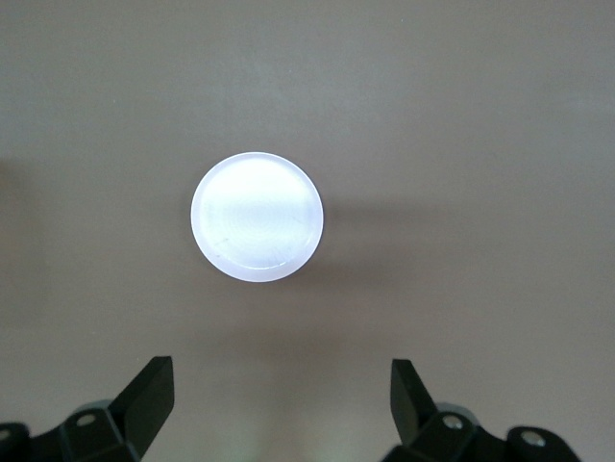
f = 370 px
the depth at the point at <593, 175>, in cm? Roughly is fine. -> 53 centimeters
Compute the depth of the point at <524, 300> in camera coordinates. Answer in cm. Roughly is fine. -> 56 centimeters
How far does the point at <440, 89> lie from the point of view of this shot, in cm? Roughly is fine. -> 50 centimeters
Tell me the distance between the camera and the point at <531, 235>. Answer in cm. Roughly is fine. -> 54 centimeters
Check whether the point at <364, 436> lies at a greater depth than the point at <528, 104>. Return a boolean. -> true
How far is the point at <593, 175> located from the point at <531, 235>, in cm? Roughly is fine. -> 12 centimeters
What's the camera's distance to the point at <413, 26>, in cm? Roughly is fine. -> 48 centimeters
